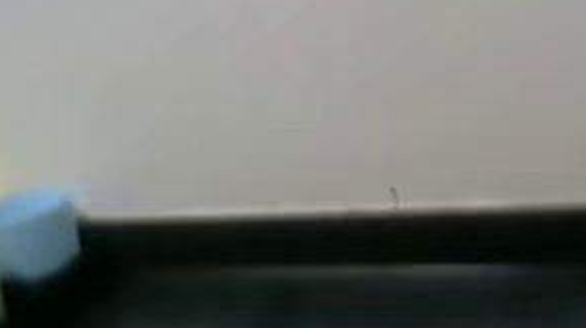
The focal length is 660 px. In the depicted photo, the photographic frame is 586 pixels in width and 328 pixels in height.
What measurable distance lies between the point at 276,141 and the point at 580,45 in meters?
0.233

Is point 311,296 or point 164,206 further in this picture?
point 164,206

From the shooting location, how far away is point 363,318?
455 mm

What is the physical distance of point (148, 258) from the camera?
57.8 cm

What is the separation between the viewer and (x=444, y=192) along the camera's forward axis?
0.500 m

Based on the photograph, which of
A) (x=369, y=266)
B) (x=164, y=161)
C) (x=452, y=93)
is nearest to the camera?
(x=452, y=93)

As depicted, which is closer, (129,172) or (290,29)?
(290,29)

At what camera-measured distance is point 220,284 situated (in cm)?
54.1

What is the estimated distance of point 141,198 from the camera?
0.579 metres

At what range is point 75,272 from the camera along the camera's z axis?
0.538 meters

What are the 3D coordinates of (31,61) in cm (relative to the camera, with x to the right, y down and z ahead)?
(-21.1, -8.2, 56.2)

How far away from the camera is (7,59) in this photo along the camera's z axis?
568 mm

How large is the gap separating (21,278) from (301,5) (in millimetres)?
300

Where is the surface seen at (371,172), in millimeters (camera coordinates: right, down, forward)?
(62, 7, 512)

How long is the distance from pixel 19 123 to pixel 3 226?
11.2 cm

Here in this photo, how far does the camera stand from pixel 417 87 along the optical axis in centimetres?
47.9

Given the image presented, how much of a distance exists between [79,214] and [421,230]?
1.003ft

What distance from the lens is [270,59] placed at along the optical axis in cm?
50.4

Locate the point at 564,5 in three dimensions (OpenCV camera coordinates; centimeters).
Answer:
(18.1, -10.6, 43.4)

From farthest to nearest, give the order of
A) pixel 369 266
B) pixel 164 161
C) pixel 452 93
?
pixel 164 161 → pixel 369 266 → pixel 452 93

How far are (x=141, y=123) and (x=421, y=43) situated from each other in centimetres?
23.6

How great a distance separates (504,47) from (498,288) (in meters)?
0.171

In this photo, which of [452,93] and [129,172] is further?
[129,172]
